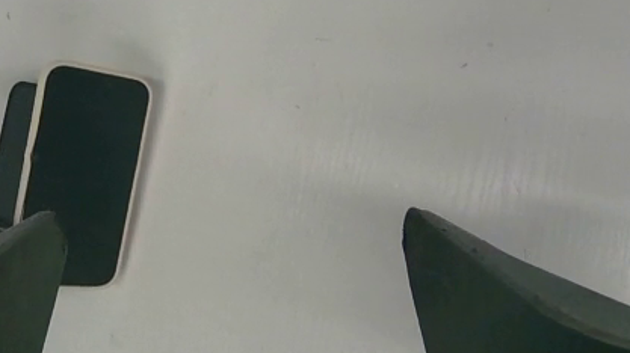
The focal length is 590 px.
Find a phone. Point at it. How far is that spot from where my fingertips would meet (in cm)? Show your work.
Where the fingertips would meet: at (233, 224), depth ≈ 14.9 cm
Phone: at (91, 112), depth ≈ 38.1 cm
Ahead = object depth - fingertip depth = 38.1 - 14.9 = 23.2 cm
Right of the fingertips ≈ -9.4 cm
Down from the fingertips ≈ -4.5 cm
Distance = sqrt(ahead^2 + right^2 + down^2) = sqrt(23.2^2 + (-9.4)^2 + (-4.5)^2) = 25.4 cm
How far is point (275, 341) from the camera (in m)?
0.354
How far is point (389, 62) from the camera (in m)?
0.335
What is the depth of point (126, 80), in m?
0.390
